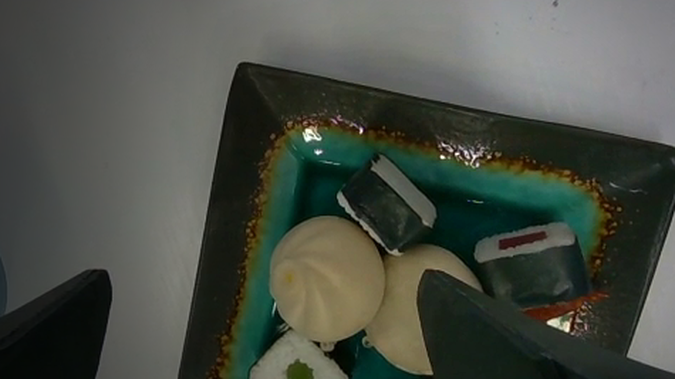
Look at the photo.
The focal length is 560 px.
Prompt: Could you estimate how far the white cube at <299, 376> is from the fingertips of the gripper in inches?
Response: 5.8 inches

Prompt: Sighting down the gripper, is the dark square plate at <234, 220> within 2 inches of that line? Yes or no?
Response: no

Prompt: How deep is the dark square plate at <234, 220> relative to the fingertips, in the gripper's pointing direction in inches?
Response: 4.0 inches

